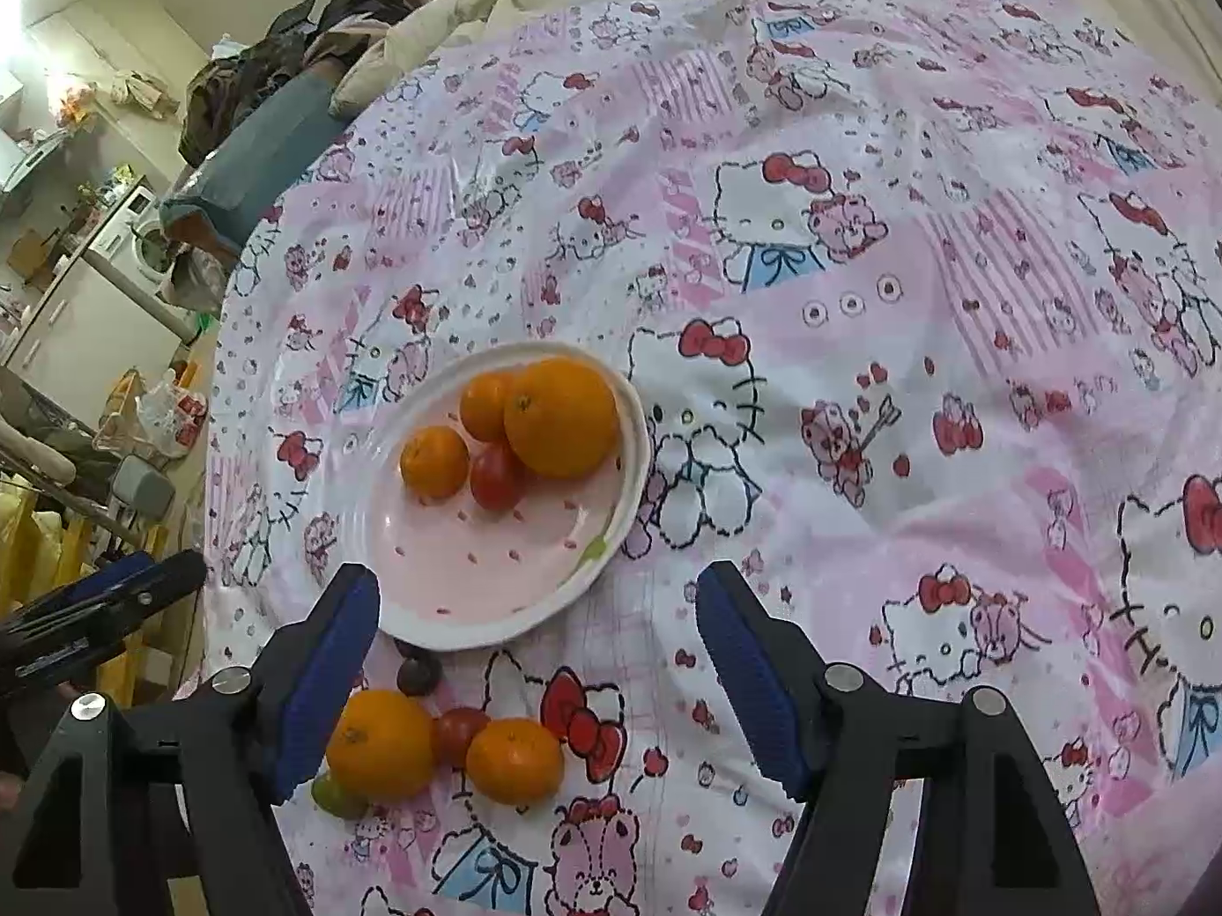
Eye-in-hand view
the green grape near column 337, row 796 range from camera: 0.234 m.
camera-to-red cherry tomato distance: 0.302 m.
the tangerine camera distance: 0.201 m.
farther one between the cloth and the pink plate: The pink plate.
